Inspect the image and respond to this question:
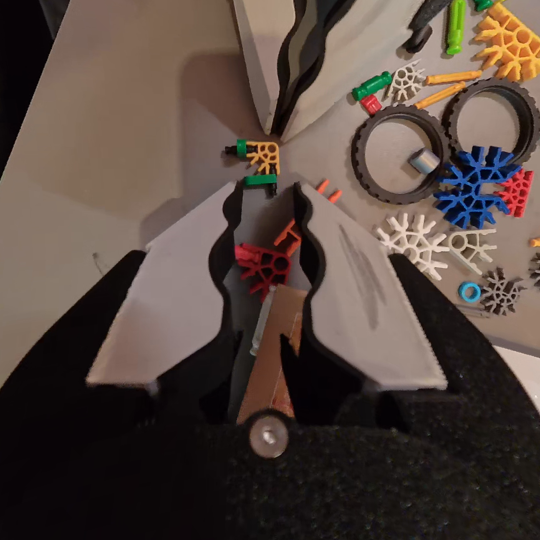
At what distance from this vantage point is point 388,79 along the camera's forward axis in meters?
0.14

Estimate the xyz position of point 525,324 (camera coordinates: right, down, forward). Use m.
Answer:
(0.126, 0.024, 0.170)

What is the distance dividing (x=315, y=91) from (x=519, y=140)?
0.357 ft

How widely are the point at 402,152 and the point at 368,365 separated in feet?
0.39

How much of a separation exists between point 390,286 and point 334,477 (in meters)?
0.05

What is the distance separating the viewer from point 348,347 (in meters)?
0.07

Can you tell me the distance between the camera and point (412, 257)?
0.16 metres

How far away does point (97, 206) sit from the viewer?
147 millimetres

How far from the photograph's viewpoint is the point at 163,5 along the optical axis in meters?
0.13

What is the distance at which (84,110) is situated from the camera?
0.455ft

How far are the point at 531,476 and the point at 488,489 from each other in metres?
0.01

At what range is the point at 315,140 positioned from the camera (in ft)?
0.48

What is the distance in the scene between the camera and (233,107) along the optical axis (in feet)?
0.47

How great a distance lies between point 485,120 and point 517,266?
2.84 inches

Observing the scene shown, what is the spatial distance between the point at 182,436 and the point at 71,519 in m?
0.01

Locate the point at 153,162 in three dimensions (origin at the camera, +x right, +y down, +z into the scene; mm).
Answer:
(-52, -49, 145)

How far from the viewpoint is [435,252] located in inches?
6.29

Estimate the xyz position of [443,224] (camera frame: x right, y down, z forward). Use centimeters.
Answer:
(8.3, -2.4, 15.8)
